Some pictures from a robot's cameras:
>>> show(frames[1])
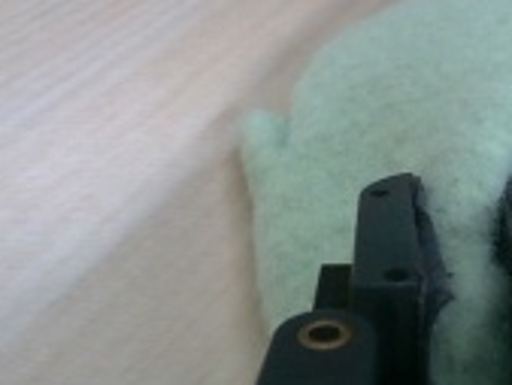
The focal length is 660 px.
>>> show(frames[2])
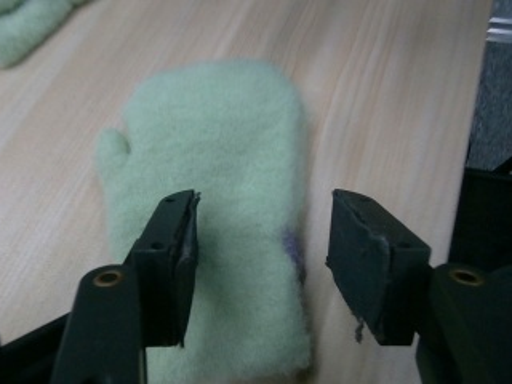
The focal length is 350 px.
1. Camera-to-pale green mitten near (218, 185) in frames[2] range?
Approx. 12.6 cm.
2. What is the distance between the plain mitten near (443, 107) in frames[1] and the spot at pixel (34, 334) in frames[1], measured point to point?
Approx. 8.1 cm.
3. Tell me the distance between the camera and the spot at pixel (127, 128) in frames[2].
Approx. 14.7 cm.
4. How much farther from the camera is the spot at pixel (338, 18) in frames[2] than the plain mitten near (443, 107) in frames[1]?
5.7 cm.
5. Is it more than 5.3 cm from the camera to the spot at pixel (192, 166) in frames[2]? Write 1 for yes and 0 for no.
1
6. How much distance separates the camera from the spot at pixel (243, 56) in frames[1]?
Approx. 16.8 cm.
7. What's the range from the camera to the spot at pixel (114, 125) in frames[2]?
Approx. 15.4 cm.
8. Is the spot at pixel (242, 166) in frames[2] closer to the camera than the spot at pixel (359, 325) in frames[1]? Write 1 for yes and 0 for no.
0
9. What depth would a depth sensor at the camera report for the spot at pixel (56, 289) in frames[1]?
Approx. 13.0 cm.
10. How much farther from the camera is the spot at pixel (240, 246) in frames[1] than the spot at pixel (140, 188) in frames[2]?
2.4 cm.
